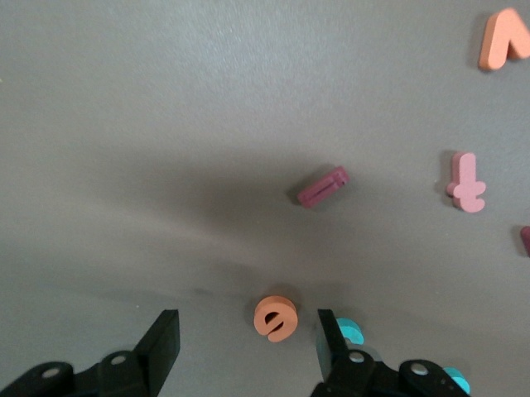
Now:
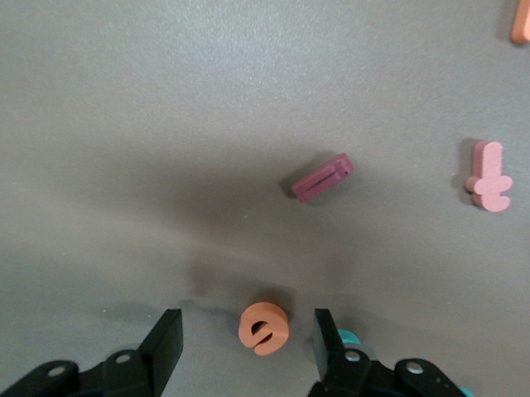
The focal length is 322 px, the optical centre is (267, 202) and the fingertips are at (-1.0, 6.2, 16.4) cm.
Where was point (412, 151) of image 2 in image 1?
[400, 162]
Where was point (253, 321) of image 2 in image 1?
[266, 312]
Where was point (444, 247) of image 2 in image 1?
[430, 244]
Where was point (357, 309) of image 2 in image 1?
[358, 301]
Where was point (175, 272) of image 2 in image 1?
[187, 264]
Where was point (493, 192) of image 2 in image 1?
[470, 195]
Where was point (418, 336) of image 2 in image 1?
[413, 322]
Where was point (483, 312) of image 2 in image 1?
[468, 300]
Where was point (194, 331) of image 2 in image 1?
[207, 318]
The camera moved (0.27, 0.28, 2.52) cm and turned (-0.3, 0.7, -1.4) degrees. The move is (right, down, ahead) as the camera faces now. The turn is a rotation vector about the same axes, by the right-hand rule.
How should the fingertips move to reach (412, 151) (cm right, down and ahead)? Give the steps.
In image 1: (400, 162)
Lens distortion: small
Corrected for the turn = (400, 162) rotated by (0.3, -0.7, 1.4) degrees = (396, 164)
Parallax in x = 396 - 412 = -16 px
Pixels from centre = 396 - 267 = 129 px
Depth = (focal length * move right - pixels from centre * move ahead) / parallax = (322 * 0.27 - 129 * 2.52) / (-16) = (86.94 - 325.08) / (-16) = -238.14 / (-16) = 14.9 cm
Right of the camera = (x - centre x) * depth / focal length = (412 - 267) * 14.9 / 322 = 6.7 cm
Down from the camera = (y - centre y) * depth / focal length = (151 - 202) * 14.9 / 322 = -2.4 cm
Offset = (right, down, depth) - fingertips = (6.7, -2.4, 14.9) - (-1.0, 6.2, 16.4) = (7.7, -8.6, -1.5) cm
Between the fingers? no
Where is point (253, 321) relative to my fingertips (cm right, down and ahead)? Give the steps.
In image 1: (266, 312)
Lens distortion: small
Corrected for the turn = (266, 312) rotated by (0.3, -0.7, 1.4) degrees = (259, 310)
Parallax in y = 310 - 321 = -11 px
Pixels from centre = 310 - 202 = 108 px
Depth = (focal length * move down - pixels from centre * move ahead) / parallax = (322 * 0.28 - 108 * 2.52) / (-11) = (90.16 - 272.16) / (-11) = -182 / (-11) = 16.5 cm
Right of the camera = (x - centre x) * depth / focal length = (253 - 267) * 16.5 / 322 = -0.7 cm
Down from the camera = (y - centre y) * depth / focal length = (321 - 202) * 16.5 / 322 = 6.1 cm
Offset = (right, down, depth) - fingertips = (-0.7, 6.1, 16.5) - (-1.0, 6.2, 16.4) = (0.3, -0.1, 0.1) cm
Between the fingers? yes
